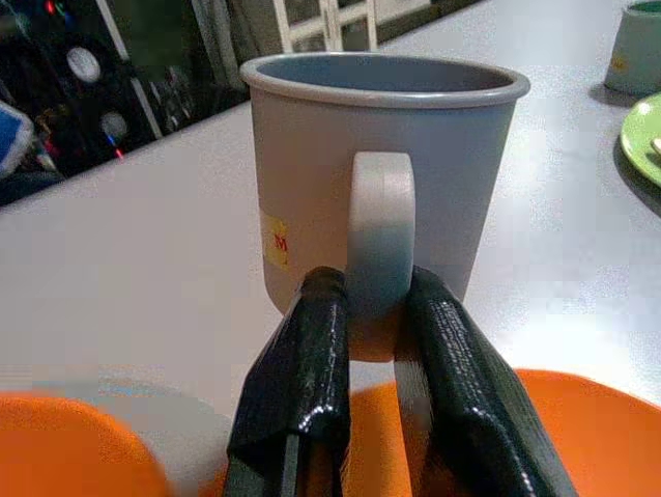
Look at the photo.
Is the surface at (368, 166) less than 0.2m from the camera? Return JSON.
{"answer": true}
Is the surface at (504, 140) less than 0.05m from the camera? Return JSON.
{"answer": false}
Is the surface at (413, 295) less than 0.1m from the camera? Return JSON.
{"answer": true}
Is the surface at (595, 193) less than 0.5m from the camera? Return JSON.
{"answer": true}
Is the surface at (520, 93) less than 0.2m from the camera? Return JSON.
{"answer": true}
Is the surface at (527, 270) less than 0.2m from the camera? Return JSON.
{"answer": false}
